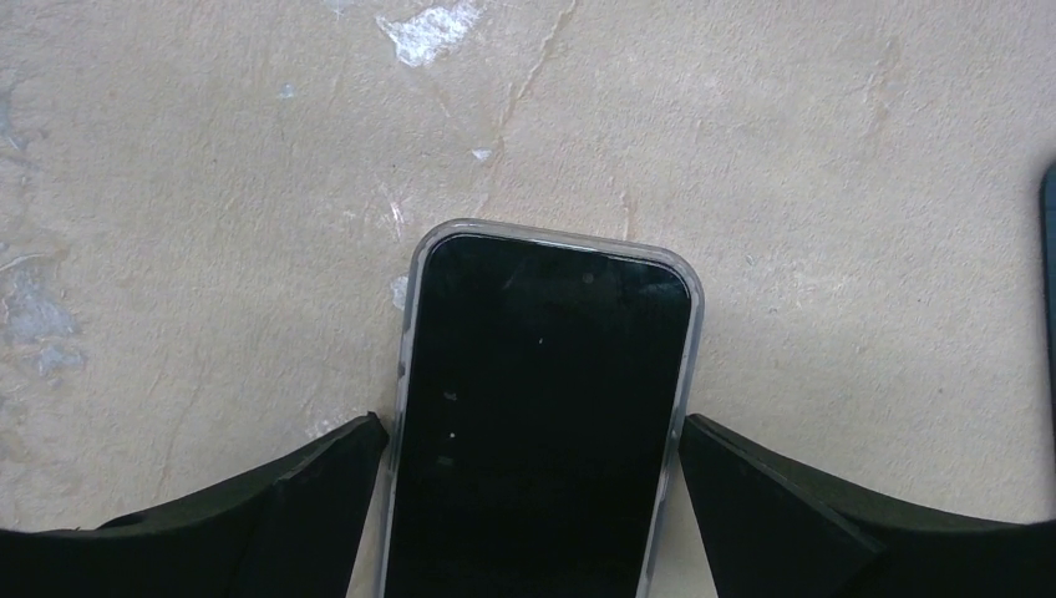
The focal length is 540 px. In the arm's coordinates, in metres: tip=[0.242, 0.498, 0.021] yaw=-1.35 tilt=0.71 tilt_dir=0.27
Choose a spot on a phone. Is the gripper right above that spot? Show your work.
Phone: pixel (548, 348)
Spot straight below the gripper: (531, 402)
Error right in the picture ≈ 0.005 m
Error up in the picture ≈ 0.016 m
Picture right, in the arm's axes = (cos(yaw), sin(yaw)) = (cos(-1.35), sin(-1.35)) = (0.219, -0.976)
Picture up, in the arm's axes = (-sin(yaw), cos(yaw)) = (0.976, 0.219)
Move = error right × picture right + error up × picture up = 0.005 × (0.219, -0.976) + 0.016 × (0.976, 0.219) = (0.017, -0.001) m
Target = tip + move = (0.242, 0.498) + (0.017, -0.001) = (0.259, 0.497) m
Length of the move = √(0.017² + (-0.001)²) = 0.017 m
Lined up (within 0.02 m)? 0.017 < 0.02, so yes
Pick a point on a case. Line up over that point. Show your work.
Case: pixel (456, 227)
Spot straight below the gripper: (531, 402)
Error right in the picture ≈ -0.020 m
Error up in the picture ≈ 0.048 m
Picture right, in the arm's axes = (cos(yaw), sin(yaw)) = (cos(-1.35), sin(-1.35)) = (0.219, -0.976)
Picture up, in the arm's axes = (-sin(yaw), cos(yaw)) = (0.976, 0.219)
Move = error right × picture right + error up × picture up = -0.020 × (0.219, -0.976) + 0.048 × (0.976, 0.219) = (0.042, 0.030) m
Target = tip + move = (0.242, 0.498) + (0.042, 0.030) = (0.284, 0.528) m
Length of the move = √(0.042² + 0.030²) = 0.052 m
Lined up before moving (within 0.02 m)? 0.052 ≥ 0.02, so no
